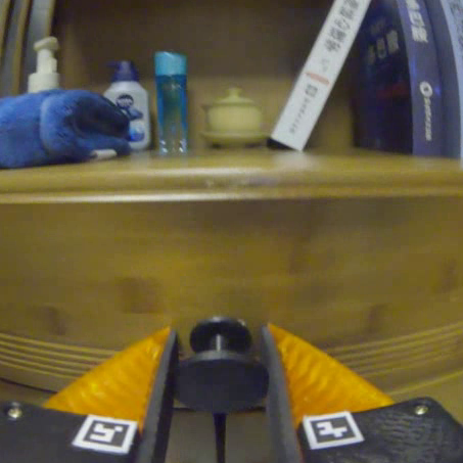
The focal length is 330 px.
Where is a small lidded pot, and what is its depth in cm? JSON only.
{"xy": [233, 118], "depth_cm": 36.4}
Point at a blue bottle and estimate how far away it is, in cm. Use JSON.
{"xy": [171, 102], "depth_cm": 38.2}
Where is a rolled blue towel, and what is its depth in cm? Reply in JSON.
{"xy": [12, 130], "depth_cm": 18.5}
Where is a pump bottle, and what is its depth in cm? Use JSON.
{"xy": [44, 65], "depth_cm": 34.7}
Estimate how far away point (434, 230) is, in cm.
13.7
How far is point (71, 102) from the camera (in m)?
0.200
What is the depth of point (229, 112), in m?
0.363
